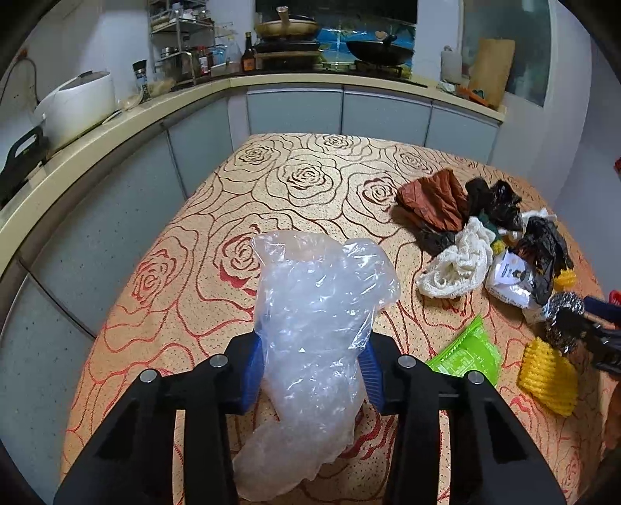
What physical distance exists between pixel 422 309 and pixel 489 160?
1148 mm

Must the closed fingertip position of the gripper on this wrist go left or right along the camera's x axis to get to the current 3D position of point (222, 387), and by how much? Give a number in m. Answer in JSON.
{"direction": "left", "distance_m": 0.028}

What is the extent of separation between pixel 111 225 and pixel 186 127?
1.169 feet

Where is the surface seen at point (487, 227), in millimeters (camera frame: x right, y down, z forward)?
(173, -31, 186)

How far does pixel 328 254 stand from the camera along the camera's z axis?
10.3cm

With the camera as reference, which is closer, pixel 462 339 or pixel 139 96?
pixel 462 339

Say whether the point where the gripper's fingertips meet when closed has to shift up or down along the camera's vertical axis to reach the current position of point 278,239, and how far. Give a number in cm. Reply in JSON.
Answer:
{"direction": "up", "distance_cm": 4.4}

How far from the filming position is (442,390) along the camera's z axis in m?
0.061

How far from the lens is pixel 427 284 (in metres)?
0.161

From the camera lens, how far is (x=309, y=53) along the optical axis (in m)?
0.686

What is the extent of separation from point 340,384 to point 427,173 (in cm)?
34.7

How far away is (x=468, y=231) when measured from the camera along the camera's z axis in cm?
16.2

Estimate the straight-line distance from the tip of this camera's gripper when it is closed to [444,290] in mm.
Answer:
99

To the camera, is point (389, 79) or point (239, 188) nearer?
point (239, 188)

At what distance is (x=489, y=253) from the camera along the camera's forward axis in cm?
16.3

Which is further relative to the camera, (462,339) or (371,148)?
(371,148)

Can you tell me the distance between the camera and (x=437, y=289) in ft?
0.507

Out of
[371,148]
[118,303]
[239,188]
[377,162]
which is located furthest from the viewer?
[371,148]

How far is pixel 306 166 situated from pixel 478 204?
230 mm

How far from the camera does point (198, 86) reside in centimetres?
60.4

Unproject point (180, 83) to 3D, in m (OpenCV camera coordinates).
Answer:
(-0.546, -0.736, 0.695)

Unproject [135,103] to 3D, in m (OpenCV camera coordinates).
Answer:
(-0.613, -0.544, 0.534)

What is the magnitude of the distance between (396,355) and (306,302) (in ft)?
0.133

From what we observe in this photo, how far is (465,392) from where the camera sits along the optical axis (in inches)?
2.15

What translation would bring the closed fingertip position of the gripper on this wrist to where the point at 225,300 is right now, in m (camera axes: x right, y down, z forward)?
(-0.064, -0.003, 0.041)

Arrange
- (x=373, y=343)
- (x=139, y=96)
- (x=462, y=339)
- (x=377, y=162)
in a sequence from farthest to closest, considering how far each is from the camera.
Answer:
(x=139, y=96) → (x=377, y=162) → (x=462, y=339) → (x=373, y=343)

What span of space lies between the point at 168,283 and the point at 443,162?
17.85 inches
